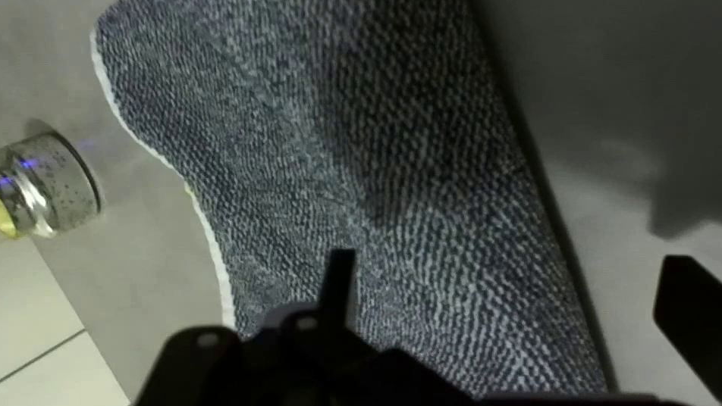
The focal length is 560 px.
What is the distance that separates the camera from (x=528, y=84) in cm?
19.0

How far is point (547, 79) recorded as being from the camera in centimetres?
18.5

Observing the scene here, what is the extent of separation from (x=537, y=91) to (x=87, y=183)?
0.40 m

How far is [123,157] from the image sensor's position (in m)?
0.42

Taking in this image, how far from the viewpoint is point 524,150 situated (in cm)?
20.3

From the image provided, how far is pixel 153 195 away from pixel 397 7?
29.0cm

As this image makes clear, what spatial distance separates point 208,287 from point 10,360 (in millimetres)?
1423

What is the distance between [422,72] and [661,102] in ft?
0.25

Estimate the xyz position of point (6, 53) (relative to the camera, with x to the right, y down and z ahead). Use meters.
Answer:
(-0.279, -0.119, 0.468)

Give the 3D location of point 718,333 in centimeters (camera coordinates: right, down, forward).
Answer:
(8.4, 3.1, 12.3)

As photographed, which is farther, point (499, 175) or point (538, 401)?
point (499, 175)

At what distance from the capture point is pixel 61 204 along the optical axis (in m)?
0.46

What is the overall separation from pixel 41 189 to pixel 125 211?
6.2 cm

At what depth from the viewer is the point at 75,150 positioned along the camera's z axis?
1.551 ft

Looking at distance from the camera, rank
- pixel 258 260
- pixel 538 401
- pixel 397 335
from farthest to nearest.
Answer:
pixel 258 260, pixel 397 335, pixel 538 401

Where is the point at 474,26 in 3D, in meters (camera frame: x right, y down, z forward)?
(0.038, -0.059, 0.185)

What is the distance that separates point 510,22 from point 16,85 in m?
0.45

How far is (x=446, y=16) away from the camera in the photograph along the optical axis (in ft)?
0.60

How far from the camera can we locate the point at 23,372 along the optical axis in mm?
1573

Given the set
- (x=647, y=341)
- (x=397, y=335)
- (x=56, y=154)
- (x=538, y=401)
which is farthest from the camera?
(x=56, y=154)

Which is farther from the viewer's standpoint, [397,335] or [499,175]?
[397,335]

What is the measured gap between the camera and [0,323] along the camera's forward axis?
153.4 centimetres

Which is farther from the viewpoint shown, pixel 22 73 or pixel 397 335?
pixel 22 73
